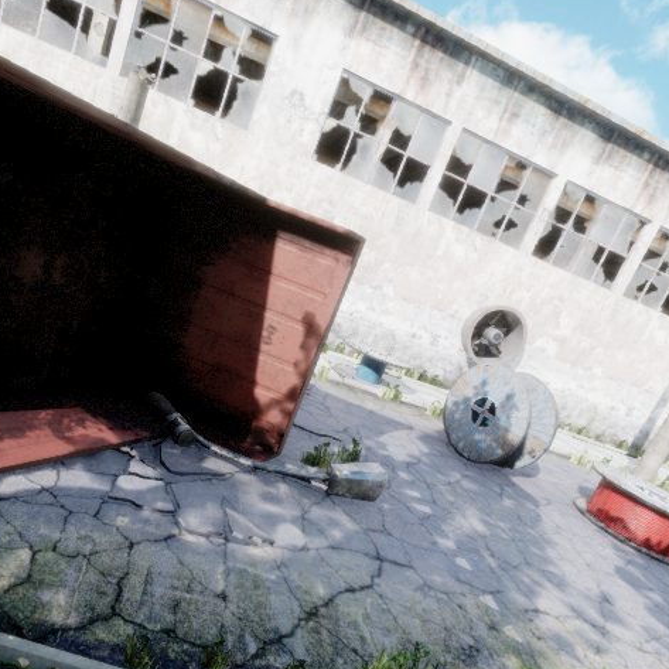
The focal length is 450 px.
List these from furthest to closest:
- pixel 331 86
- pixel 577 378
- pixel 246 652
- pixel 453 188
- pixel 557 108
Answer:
pixel 453 188 > pixel 577 378 > pixel 557 108 > pixel 331 86 > pixel 246 652

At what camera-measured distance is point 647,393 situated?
18887 millimetres

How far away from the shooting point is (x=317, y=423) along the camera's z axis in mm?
8062

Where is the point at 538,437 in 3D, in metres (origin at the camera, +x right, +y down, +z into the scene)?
(4.03, 2.10, 9.33)

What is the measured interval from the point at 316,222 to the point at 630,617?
6.28 metres

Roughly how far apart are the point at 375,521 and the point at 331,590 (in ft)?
5.40

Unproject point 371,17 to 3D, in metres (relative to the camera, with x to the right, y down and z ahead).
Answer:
(0.96, -8.93, 13.67)

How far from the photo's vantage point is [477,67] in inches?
576

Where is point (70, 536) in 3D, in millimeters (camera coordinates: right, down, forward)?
(-2122, 1620, 3343)

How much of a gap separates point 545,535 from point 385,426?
3481mm

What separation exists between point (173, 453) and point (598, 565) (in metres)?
6.58

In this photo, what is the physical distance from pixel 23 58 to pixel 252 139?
630cm

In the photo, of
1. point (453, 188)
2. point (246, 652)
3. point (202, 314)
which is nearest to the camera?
point (246, 652)

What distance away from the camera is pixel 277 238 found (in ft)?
18.5

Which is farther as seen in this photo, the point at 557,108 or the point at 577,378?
the point at 577,378

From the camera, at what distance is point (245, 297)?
575 centimetres

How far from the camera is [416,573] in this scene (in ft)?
15.9

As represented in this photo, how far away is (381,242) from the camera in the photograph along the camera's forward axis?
49.8 ft

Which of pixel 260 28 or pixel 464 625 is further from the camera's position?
pixel 260 28

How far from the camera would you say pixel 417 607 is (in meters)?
4.29

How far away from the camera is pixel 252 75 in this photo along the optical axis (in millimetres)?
23835

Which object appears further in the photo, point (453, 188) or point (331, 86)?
point (453, 188)

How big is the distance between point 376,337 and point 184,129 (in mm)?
8772
